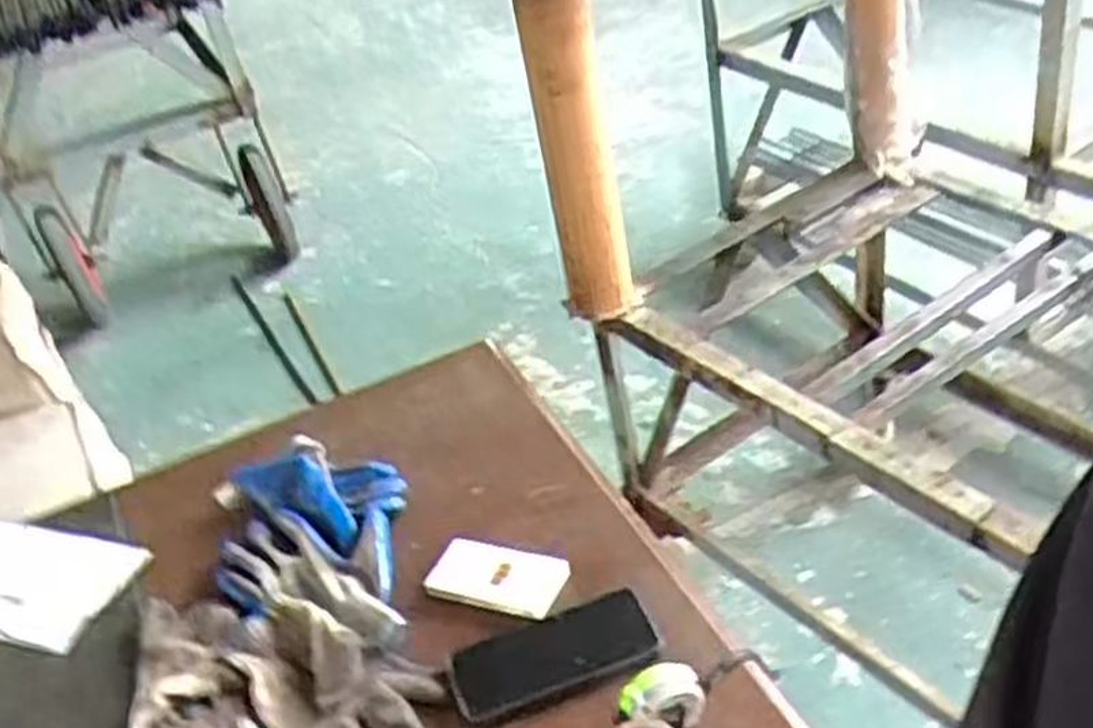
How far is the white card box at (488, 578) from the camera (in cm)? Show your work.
Endpoints: (432, 566), (560, 593)
True size: about 10.9 cm
Size in the image = sqrt((560 - 432)^2 + (593 - 566)^2) = 131 px
Focal length: about 1090 px
Depth = focal length * true size / size in the image = 1090 * 10.9 / 131 = 90.7 cm
